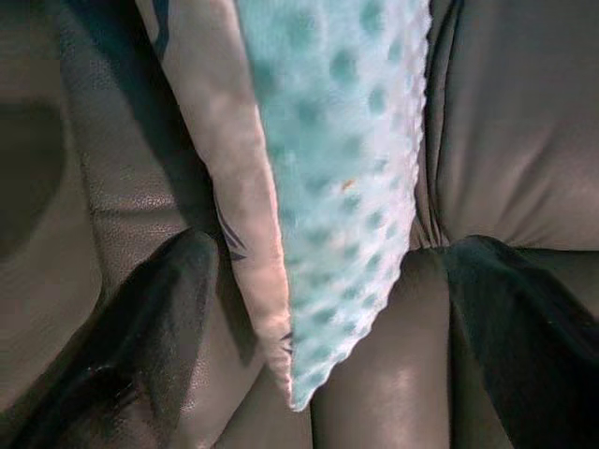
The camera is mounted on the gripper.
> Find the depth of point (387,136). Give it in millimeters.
~131 millimeters
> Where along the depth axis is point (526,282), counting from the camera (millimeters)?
~75 millimeters
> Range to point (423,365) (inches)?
~21.7 inches
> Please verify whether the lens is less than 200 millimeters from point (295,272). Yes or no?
yes
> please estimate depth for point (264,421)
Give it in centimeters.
~27.4 centimeters
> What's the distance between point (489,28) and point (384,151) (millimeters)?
~355 millimeters
